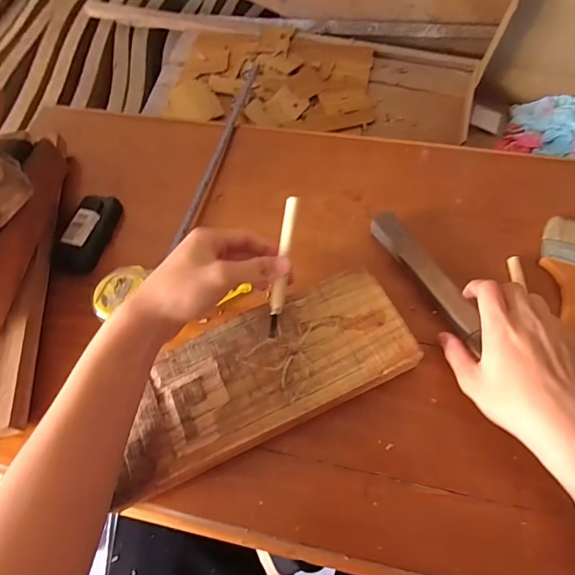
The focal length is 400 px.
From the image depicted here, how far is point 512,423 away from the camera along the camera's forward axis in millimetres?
310

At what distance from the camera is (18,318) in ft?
1.339

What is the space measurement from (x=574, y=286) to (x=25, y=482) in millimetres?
505

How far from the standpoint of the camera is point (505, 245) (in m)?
0.463

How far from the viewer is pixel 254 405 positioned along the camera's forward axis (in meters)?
0.355

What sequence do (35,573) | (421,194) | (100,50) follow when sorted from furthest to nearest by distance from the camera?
(100,50), (421,194), (35,573)

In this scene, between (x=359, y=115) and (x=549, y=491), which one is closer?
(x=549, y=491)

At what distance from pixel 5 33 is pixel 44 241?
736mm

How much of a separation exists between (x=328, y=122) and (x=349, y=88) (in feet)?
0.320

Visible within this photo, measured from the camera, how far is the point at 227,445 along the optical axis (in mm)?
340

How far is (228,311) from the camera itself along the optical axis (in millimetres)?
442

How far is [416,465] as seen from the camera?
35.9cm

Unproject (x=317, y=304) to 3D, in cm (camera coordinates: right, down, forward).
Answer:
(3.0, 1.7, 39.8)

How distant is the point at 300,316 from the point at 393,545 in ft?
0.686

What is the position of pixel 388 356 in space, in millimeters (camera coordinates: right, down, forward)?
(93, 64, 367)

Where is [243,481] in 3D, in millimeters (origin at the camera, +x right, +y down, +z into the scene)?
(-39, 175, 360)

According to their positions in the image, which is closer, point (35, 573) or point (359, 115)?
point (35, 573)

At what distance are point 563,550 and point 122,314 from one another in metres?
0.387

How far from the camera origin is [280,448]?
371 millimetres

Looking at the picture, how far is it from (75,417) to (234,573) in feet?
0.927

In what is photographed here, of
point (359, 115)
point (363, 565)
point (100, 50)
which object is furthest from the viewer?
point (100, 50)

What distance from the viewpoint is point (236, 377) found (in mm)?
367

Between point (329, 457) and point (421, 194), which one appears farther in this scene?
point (421, 194)
